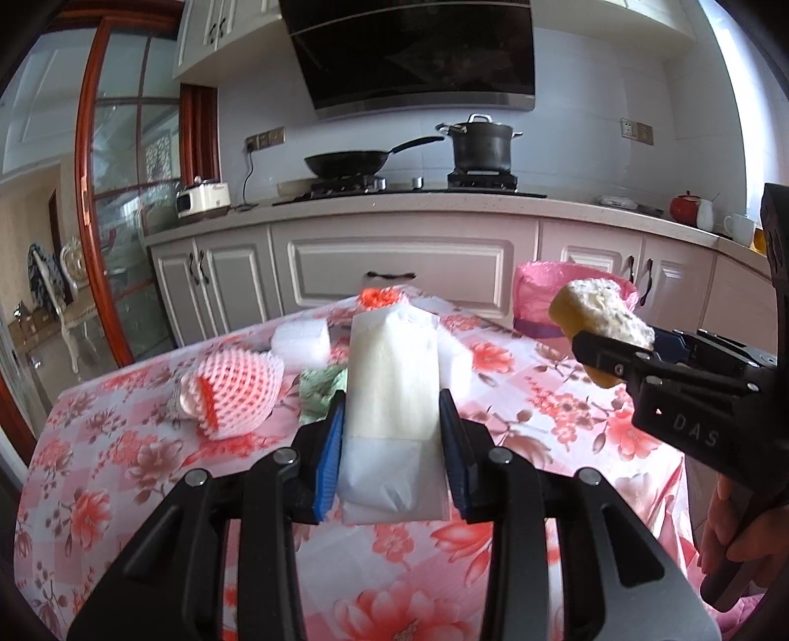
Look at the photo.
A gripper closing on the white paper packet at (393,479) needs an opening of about 3.5 centimeters.
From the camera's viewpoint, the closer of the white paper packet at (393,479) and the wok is the white paper packet.
